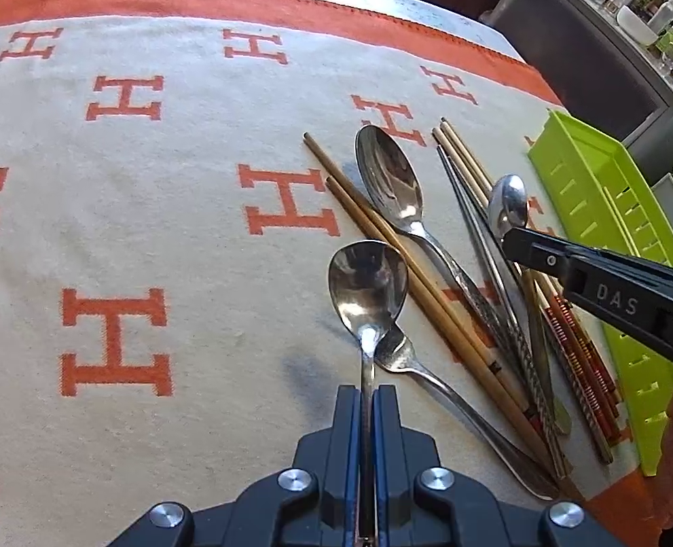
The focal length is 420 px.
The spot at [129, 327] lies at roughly 15.2 cm from the camera.
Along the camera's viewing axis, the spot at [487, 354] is 19.7 cm out.
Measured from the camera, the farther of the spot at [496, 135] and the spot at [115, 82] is the spot at [496, 135].
